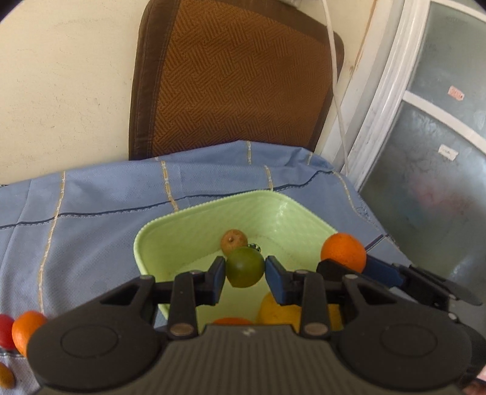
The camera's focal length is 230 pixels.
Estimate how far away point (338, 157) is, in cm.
50.4
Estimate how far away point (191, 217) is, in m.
0.190
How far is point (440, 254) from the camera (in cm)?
33.5
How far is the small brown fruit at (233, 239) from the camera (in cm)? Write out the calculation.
Actual size ≈ 2.6 cm
Endpoints: (220, 247), (244, 234)
Size in pixels = √((244 - 220)² + (247 - 234)²) = 27 px
Distance from the camera = focal length · actual size / size in pixels = 230 · 2.6 / 27 = 22.1 cm
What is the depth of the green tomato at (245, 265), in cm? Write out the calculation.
Actual size ≈ 2.6 cm
Endpoints: (245, 246), (245, 287)
Size in pixels = 287 - 246 = 41 px
Distance from the camera = focal length · actual size / size in pixels = 230 · 2.6 / 41 = 14.6 cm
